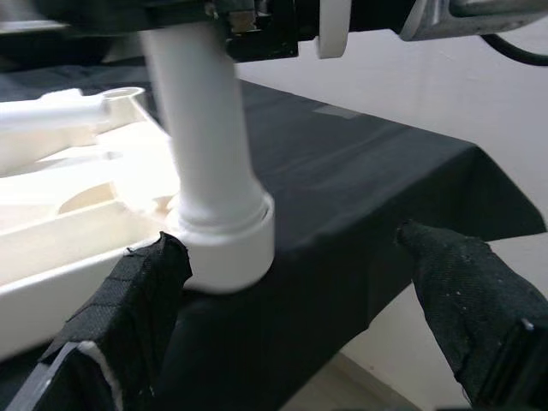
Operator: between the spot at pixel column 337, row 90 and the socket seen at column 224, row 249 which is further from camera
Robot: I think the spot at pixel column 337, row 90.
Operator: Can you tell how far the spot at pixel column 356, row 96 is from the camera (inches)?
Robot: 21.0 in or so.
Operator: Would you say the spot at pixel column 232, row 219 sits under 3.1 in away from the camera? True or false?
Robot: False.
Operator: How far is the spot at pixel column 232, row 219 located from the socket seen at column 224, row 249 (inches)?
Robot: About 0.6 in.
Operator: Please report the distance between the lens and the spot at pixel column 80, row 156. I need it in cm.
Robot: It's roughly 33.3 cm from the lens.
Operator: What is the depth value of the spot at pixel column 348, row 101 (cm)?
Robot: I'd say 54.6 cm.
